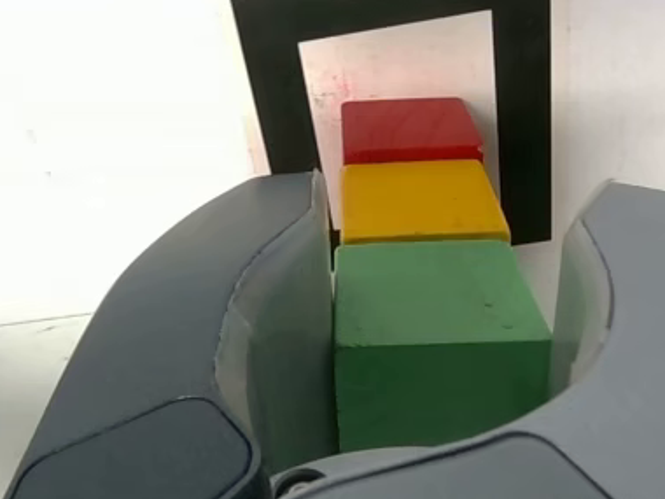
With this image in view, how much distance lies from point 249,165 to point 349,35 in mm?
57

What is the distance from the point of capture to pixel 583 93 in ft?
0.742

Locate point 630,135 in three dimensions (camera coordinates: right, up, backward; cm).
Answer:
(10.3, 3.9, -23.4)

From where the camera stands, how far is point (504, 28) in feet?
0.705

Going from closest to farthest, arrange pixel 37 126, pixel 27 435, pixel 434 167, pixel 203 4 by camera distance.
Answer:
pixel 434 167 → pixel 203 4 → pixel 37 126 → pixel 27 435

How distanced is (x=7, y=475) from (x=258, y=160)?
20.9 centimetres

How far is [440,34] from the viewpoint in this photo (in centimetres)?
21.6

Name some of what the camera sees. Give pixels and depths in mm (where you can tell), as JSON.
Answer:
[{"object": "green cube", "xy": [436, 349]}, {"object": "red cube", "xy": [410, 130], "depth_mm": 206}, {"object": "yellow cube", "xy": [420, 203], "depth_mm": 170}]

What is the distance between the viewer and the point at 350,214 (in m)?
0.168

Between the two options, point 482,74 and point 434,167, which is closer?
point 434,167

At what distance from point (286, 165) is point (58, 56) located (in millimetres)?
82

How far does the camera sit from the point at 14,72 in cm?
22.1

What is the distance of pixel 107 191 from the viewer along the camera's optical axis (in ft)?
0.801

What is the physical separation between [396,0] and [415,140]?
0.154 feet

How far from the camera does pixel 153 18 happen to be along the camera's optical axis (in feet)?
0.696

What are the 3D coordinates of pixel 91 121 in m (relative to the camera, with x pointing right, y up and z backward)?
(-0.082, 0.043, -0.230)

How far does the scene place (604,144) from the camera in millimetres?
236

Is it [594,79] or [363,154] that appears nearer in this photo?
[363,154]
